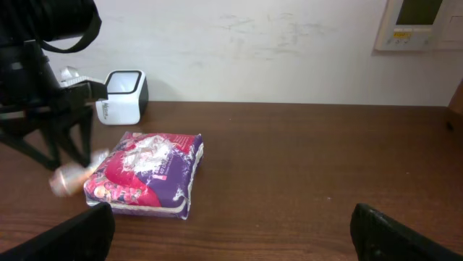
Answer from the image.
the red-and-purple pack camera range (cm): 27.4
the red-and-purple pack left-right relation to gripper: left
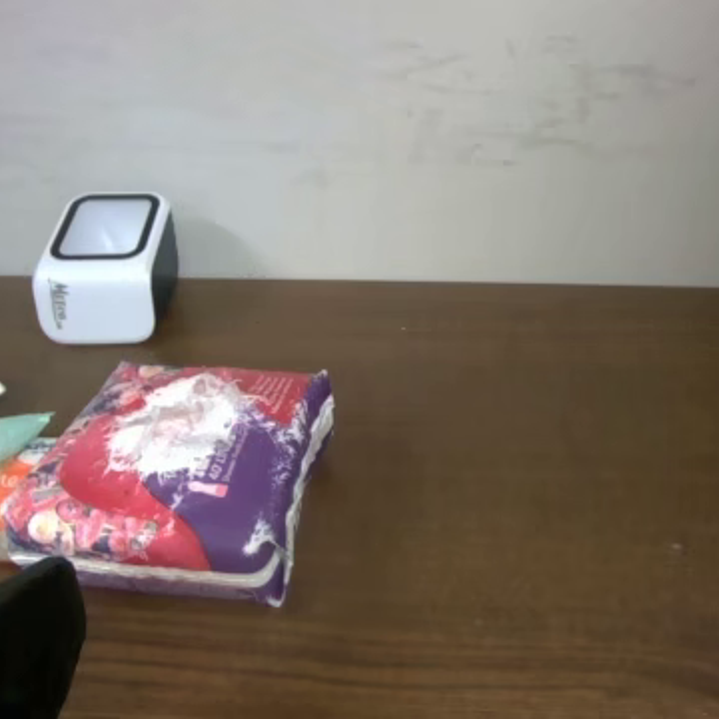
the red-and-purple pack camera range (cm): 27.4
the red-and-purple pack left-right relation to gripper: left
